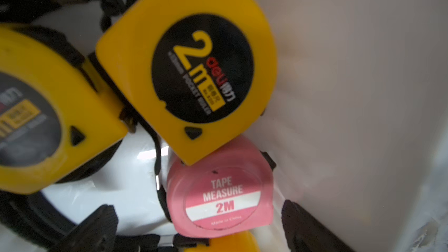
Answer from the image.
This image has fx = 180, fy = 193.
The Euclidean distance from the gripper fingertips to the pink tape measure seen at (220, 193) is 1.6 centimeters.
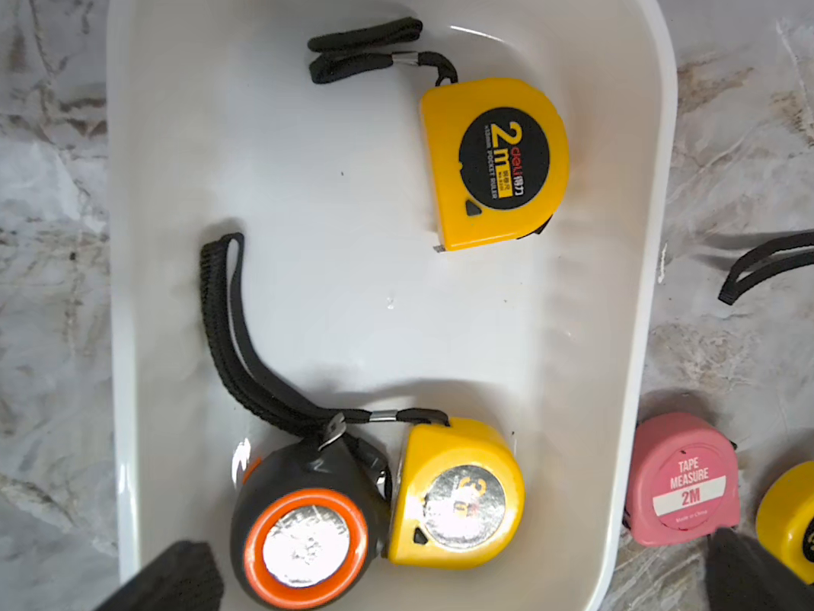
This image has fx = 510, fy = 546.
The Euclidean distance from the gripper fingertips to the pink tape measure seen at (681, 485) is 19.2 centimeters.
